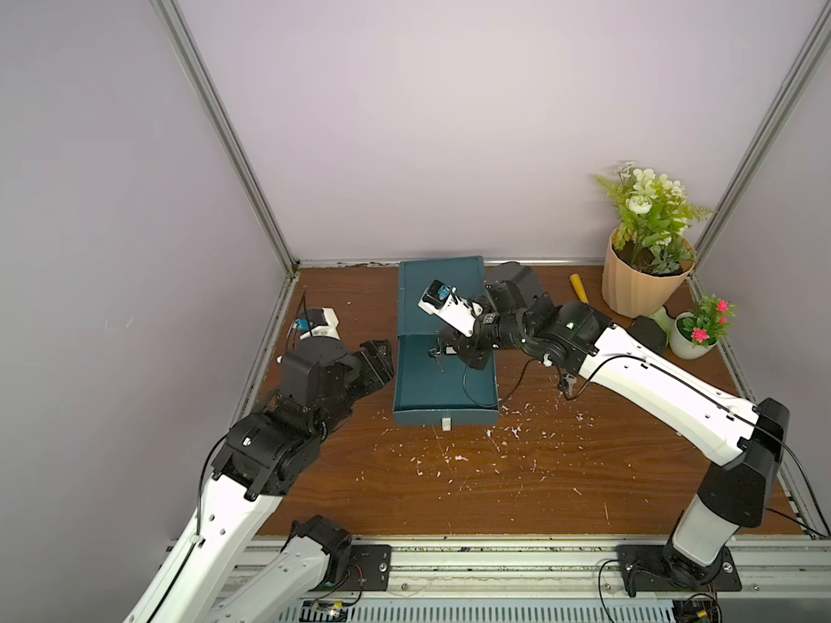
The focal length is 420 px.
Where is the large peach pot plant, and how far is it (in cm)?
(650, 256), 103.1 cm
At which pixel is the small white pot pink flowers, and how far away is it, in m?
(693, 334), 0.928 m
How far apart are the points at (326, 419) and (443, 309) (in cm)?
21.3
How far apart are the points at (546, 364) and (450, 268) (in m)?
0.452
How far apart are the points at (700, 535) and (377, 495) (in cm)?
56.2
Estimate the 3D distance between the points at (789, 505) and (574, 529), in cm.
42.7
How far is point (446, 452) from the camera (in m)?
0.884
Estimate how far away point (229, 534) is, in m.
0.409
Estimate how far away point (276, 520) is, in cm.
46.1
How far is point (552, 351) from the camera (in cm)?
50.3
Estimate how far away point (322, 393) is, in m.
0.486
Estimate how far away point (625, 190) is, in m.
0.956
